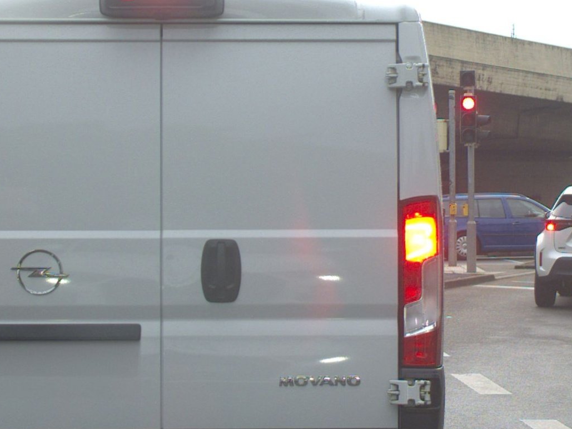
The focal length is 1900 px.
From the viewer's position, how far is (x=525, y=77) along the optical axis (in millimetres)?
57765

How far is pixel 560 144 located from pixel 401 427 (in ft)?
211

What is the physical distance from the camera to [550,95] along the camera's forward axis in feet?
194

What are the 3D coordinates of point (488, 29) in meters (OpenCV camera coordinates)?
(6.00, -5.42, 56.30)

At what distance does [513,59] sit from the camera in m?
57.3

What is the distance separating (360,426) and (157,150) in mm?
1204

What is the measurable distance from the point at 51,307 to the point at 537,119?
5753 centimetres

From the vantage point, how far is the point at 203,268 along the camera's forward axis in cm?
666

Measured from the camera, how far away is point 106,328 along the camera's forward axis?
6.67 m

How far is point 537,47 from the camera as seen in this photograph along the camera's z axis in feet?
192

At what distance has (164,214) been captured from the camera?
21.9 ft

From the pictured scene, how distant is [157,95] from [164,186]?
0.32 metres

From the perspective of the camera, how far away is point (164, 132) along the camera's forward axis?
667 centimetres

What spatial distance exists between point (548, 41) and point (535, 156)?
44.7 feet

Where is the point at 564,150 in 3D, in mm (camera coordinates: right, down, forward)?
(10555, -2399, 72222)

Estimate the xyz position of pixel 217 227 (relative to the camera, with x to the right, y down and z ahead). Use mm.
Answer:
(-243, 46, 6683)

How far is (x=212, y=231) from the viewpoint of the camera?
668cm
